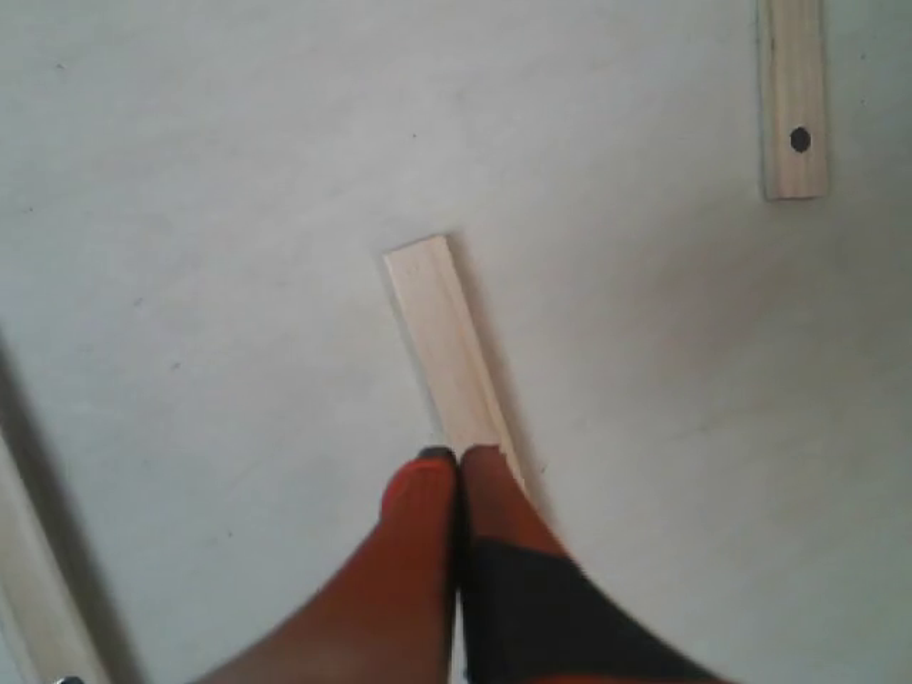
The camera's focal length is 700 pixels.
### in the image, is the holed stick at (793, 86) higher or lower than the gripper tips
Higher.

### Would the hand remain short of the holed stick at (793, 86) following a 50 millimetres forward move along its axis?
Yes.

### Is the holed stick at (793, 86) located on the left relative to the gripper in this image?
No.

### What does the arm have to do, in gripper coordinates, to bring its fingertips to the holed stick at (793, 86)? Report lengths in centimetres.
Right 10.0 centimetres, up 6.0 centimetres, forward 12.0 centimetres.

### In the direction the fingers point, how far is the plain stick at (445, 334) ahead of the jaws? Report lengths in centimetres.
7.9 centimetres.

